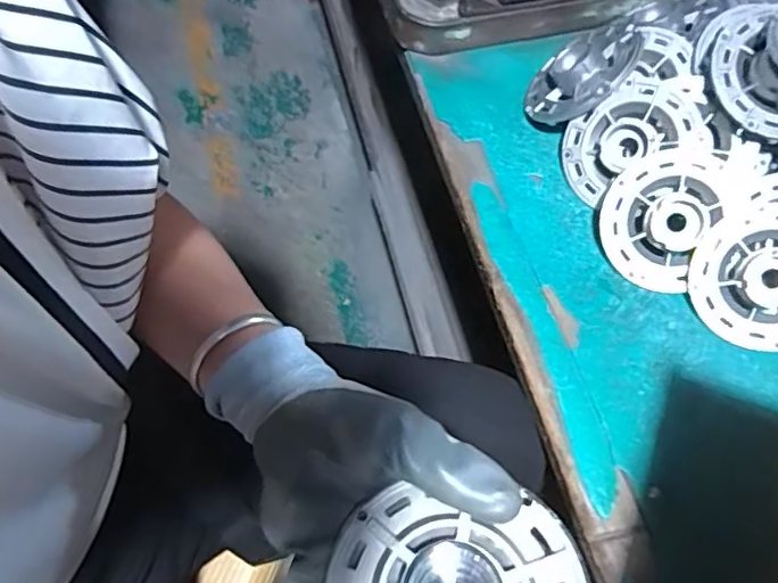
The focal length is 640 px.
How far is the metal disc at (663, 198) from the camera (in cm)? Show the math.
Edges: (701, 149), (632, 283)
Real size ≈ 12.1 cm
Size in the image = sqrt((701 - 632)^2 + (283 - 149)^2) = 151 px
Distance from the camera = focal length * real size / size in the image = 640 * 12.1 / 151 = 51.3 cm
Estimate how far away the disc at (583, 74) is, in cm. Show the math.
Edges: (530, 121), (638, 31)
Real size ≈ 12.4 cm
Size in the image = sqrt((638 - 530)^2 + (121 - 31)^2) = 141 px
Distance from the camera = focal length * real size / size in the image = 640 * 12.4 / 141 = 56.3 cm
